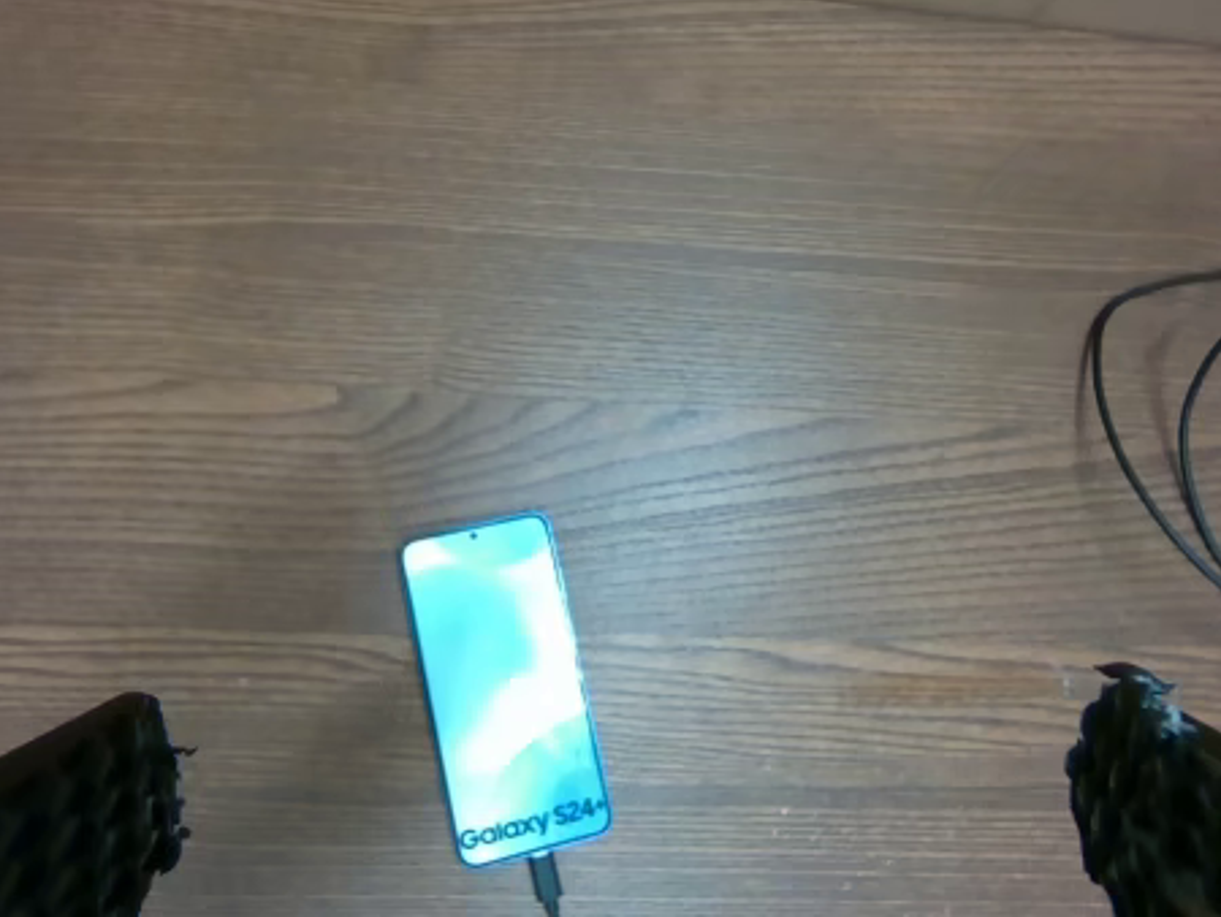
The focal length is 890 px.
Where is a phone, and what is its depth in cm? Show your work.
Location: (492, 619)
Edges: (473, 528), (538, 852)
Size in the image = √((538 − 473)² + (852 − 528)²) = 330 px
Physical size ≈ 15.6 cm
Distance from the camera = focal length × physical size ÷ size in the image = 890 × 15.6 ÷ 330 = 42.1 cm
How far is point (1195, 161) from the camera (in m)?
0.545
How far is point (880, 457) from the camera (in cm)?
48.3
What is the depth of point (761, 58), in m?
0.517
